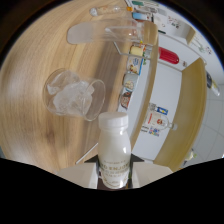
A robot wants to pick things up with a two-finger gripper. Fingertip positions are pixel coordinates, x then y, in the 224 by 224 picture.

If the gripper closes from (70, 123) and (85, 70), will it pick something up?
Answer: Yes

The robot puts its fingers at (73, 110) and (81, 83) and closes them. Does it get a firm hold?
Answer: No

